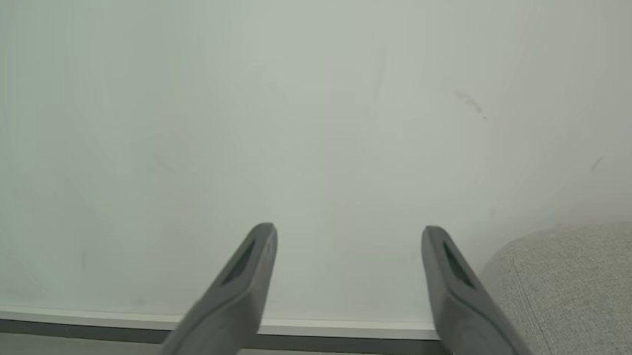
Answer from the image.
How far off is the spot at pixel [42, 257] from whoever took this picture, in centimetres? ~67.8 cm
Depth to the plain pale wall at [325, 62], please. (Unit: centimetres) ~45.1 cm
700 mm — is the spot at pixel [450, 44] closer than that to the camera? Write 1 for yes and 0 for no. 1
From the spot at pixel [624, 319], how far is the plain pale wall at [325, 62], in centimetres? ~38.4 cm
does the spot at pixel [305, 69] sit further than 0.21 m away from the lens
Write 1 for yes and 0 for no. 1
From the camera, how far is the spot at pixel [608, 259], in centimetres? ~26.5 cm
